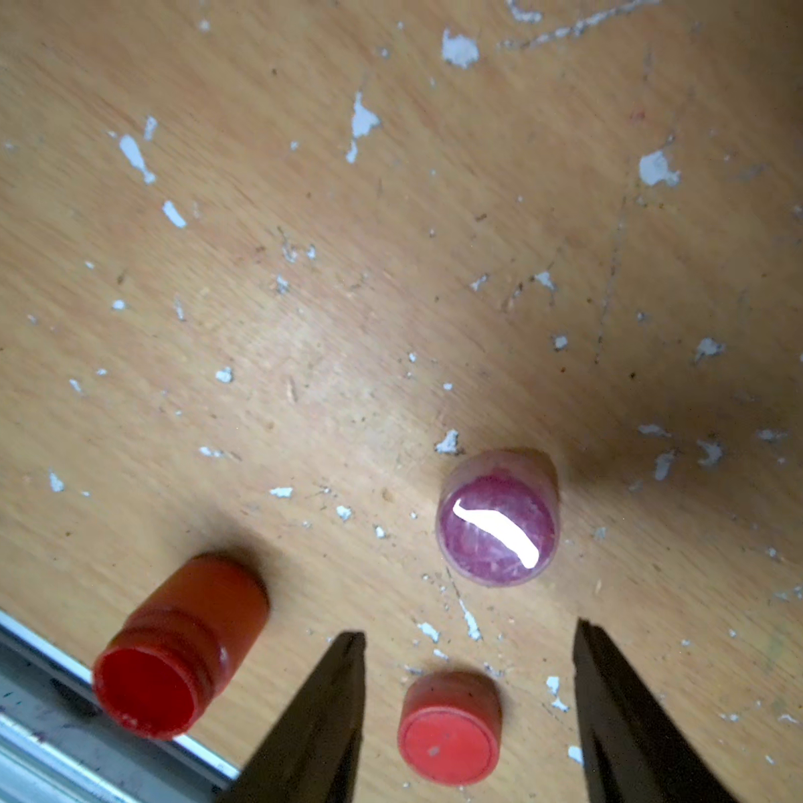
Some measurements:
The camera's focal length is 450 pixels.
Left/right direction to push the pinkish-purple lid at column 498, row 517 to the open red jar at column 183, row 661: left.
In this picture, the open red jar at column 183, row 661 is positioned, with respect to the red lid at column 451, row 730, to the left.
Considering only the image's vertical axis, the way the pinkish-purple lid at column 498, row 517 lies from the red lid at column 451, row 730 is up.
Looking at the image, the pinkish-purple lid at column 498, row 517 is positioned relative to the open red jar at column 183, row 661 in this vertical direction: up.
